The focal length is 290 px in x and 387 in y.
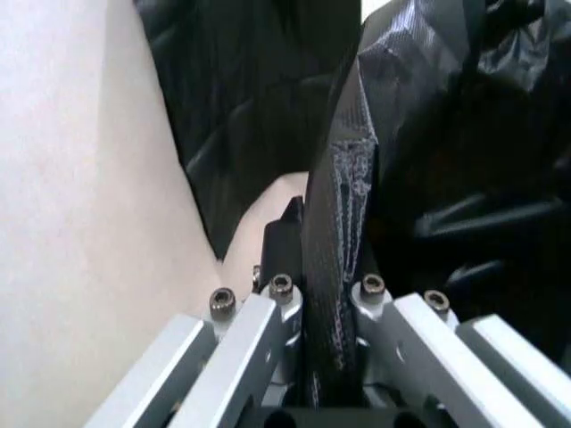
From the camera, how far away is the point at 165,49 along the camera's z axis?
27.5 cm

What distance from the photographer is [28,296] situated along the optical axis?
0.338 m

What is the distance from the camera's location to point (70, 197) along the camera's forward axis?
1.084 feet

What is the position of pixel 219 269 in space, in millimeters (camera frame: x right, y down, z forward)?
(-107, 66, 482)

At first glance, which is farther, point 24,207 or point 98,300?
point 98,300

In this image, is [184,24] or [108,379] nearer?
[184,24]

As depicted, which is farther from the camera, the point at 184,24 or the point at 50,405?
the point at 50,405

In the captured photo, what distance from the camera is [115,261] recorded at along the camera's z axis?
15.04 inches

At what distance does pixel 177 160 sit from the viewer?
1.268ft

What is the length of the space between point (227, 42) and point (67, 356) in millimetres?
377

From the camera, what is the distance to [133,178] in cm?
36.1

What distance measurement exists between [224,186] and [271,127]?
0.107 meters

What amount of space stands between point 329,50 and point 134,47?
23.9 centimetres

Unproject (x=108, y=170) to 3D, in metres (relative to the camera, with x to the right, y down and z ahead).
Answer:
(-0.211, -0.042, 0.342)

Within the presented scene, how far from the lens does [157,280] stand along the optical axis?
1.392 feet

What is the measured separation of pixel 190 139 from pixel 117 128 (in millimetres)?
93

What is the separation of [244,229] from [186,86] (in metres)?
0.221

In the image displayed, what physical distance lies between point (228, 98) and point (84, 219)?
21.0 cm

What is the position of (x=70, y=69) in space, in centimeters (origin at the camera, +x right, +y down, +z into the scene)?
(-22.1, -11.4, 29.2)

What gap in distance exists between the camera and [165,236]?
410 mm

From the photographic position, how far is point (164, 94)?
0.283 m
